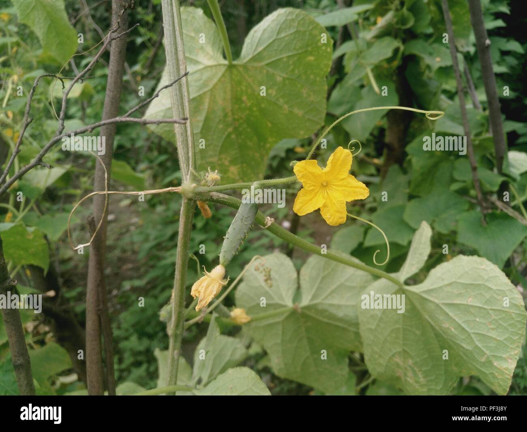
How wide is the thick green stem at 296,239, for grasping purposes (centimeters)?
0.5 cm
how wide the yellow flower at 328,187 is (centimeters)?
4.5 cm
Let's figure out how wide the young cucumber is. Measure in centimeters.
1.2 cm
Roughly how long would you say the thick green stem at 296,239 is (centimeters)?
14.9 cm
How far off is the young cucumber from whoever took this picture (centimeters)?
32.8 cm
